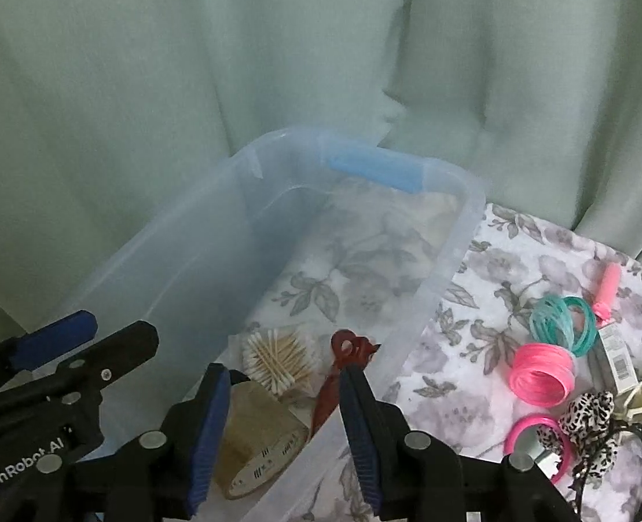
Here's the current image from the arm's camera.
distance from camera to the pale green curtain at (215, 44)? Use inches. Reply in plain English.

The camera is separated from the pale green curtain at (215, 44) by 13.1 inches.

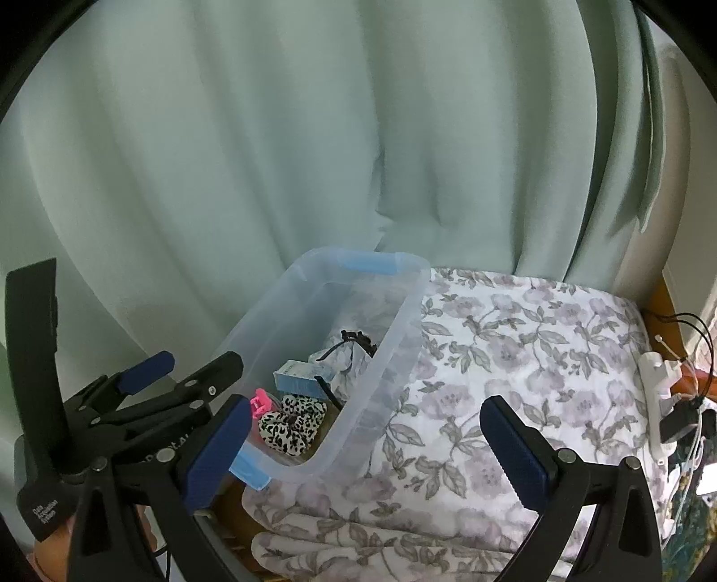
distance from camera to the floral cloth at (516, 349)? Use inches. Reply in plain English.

The camera is separated from the floral cloth at (516, 349) by 15.5 inches.

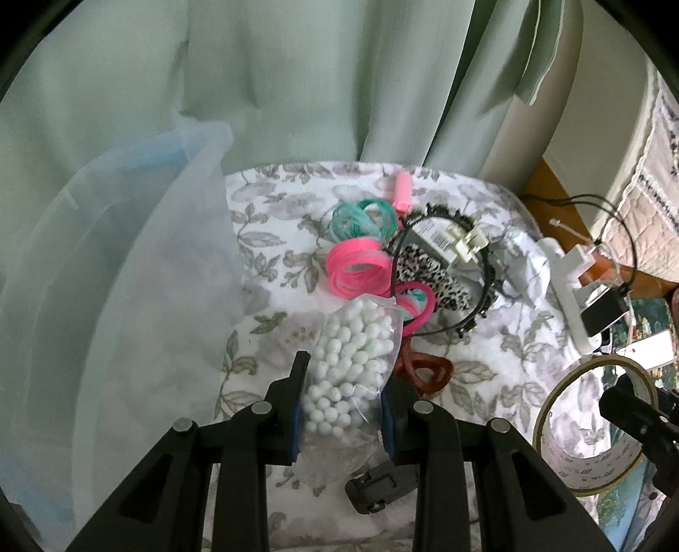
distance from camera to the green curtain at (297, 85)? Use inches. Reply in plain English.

The camera is separated from the green curtain at (297, 85) by 10.2 inches.

